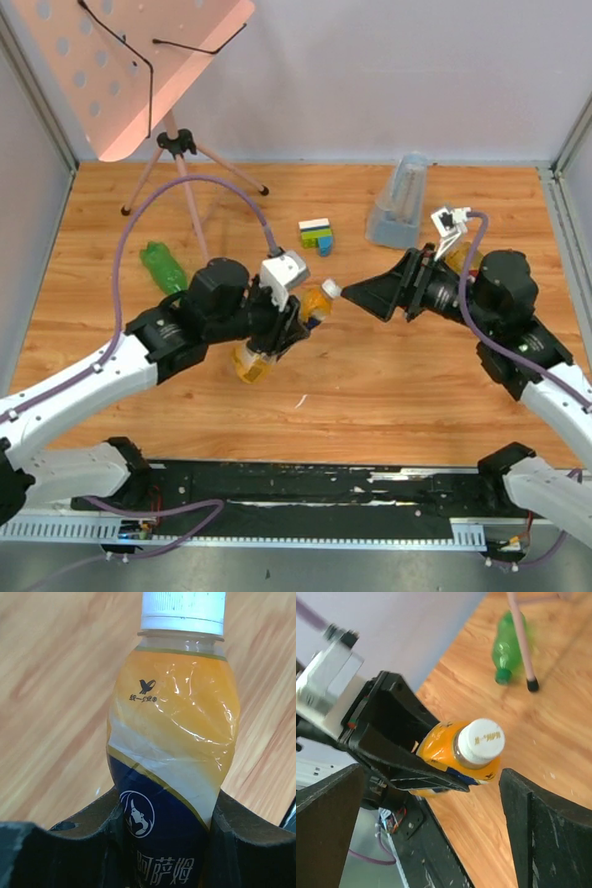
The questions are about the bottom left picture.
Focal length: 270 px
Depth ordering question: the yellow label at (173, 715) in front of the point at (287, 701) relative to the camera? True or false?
true

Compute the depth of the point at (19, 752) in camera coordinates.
32.1 centimetres

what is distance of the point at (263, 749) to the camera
34.6 centimetres

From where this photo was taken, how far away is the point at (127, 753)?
8.2 centimetres

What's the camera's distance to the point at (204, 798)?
8.1 centimetres

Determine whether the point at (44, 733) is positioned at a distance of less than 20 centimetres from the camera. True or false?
false

